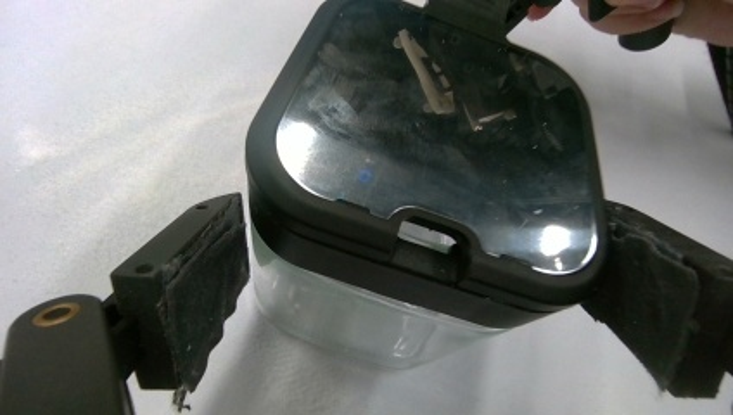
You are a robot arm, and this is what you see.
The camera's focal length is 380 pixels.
### Which is closest to the camera between the spot at pixel (458, 374) and the spot at pixel (450, 187)?
Closer: the spot at pixel (450, 187)

### For this image, determine the depth of the spot at pixel (452, 139).
0.083 m from the camera.

### Who's closer to the camera, the spot at pixel (725, 280) or the spot at pixel (104, 40)?
Pretty sure it's the spot at pixel (725, 280).

### Please give distance of the spot at pixel (725, 280) from the spot at pixel (215, 242).
That's roughly 0.092 m.

### Depth to the spot at pixel (562, 196), please.
Depth: 0.081 m.

